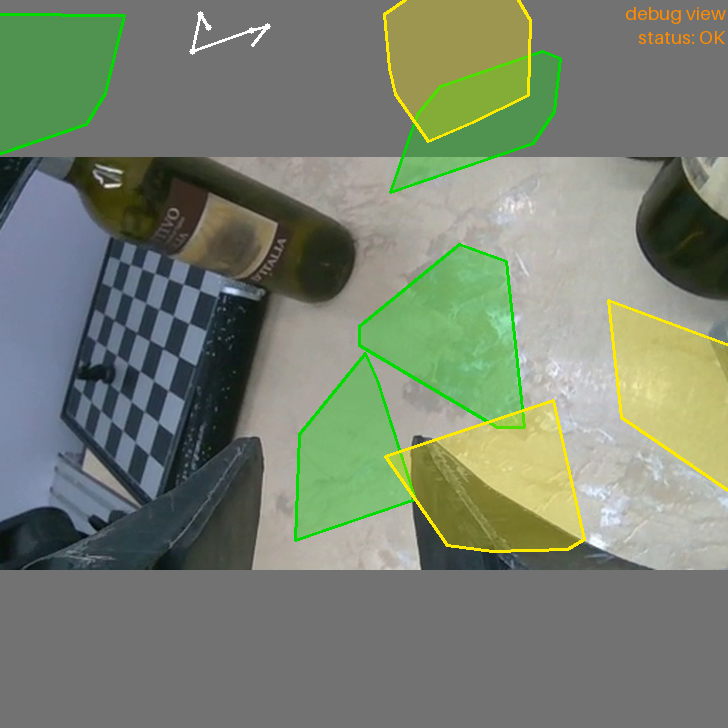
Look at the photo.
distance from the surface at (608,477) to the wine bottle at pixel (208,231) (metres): 0.29
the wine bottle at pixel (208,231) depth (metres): 0.41
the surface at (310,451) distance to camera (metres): 0.50
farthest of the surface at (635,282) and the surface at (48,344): surface at (48,344)
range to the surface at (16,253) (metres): 0.75
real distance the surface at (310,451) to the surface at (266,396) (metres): 0.08
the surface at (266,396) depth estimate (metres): 0.55
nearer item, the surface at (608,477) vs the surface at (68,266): surface at (608,477)
